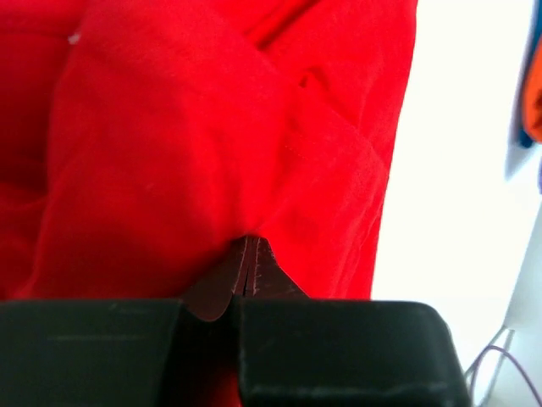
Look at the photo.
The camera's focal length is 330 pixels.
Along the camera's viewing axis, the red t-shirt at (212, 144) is 11.6 centimeters out.
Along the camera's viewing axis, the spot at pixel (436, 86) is 20.9 centimeters out.
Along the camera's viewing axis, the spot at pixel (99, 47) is 9.2 centimeters out.
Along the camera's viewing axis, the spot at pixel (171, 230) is 11.3 centimeters out.
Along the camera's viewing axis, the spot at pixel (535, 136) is 31.4 centimeters out.
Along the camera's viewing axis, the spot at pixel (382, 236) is 22.9 centimeters out.
